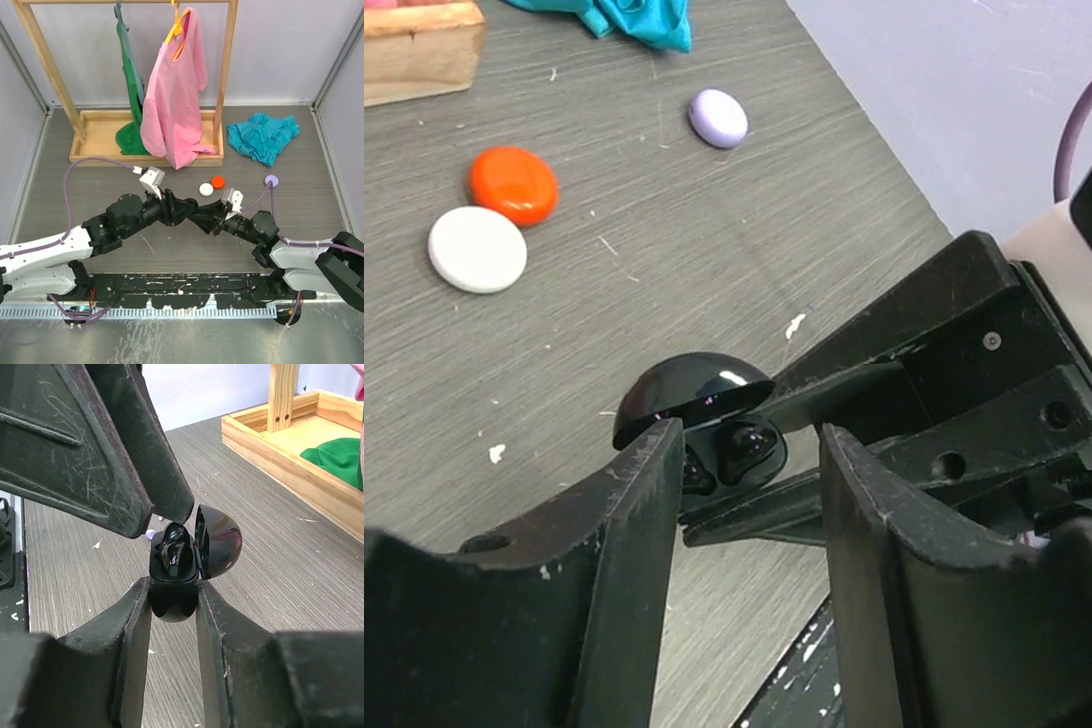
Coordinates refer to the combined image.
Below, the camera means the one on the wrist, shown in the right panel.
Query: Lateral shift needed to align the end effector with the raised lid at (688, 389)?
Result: 0.6 inches left
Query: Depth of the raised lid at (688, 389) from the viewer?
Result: 6.0 inches
